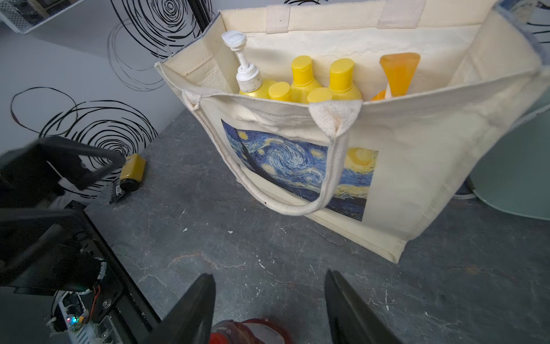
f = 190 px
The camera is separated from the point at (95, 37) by 543 mm.
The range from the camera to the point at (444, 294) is 277 mm.
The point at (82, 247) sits 486 mm from the camera.
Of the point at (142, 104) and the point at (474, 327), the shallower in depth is the point at (474, 327).
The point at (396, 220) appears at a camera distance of 246 mm.
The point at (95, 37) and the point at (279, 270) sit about 753 mm from each other.
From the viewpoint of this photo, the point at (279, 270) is 351 mm away.
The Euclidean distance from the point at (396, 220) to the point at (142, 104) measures 808 mm.
